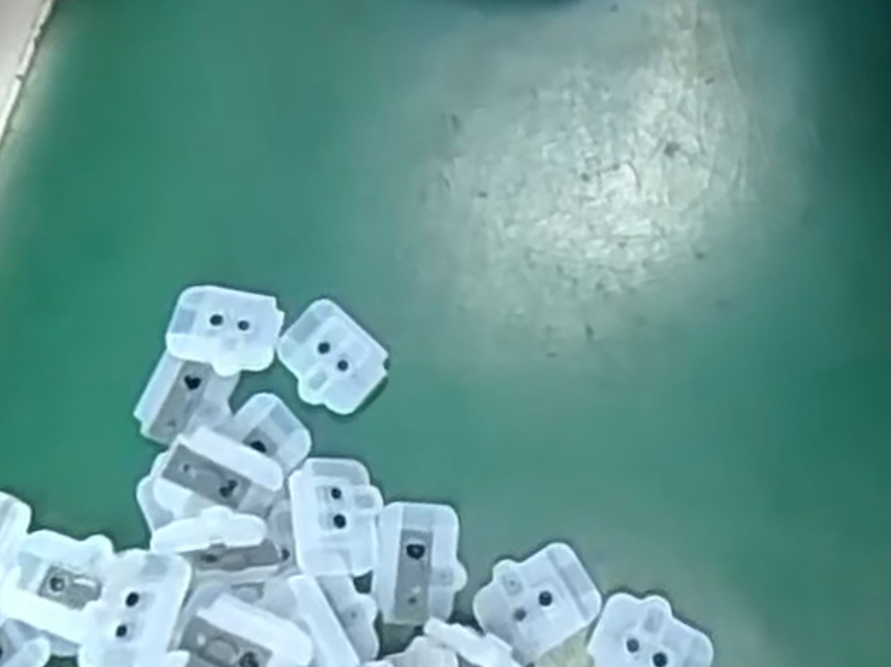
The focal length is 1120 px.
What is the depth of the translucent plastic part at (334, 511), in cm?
20.7
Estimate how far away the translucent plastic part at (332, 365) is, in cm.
22.2
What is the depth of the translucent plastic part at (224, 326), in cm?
22.3
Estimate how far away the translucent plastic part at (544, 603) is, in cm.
20.6
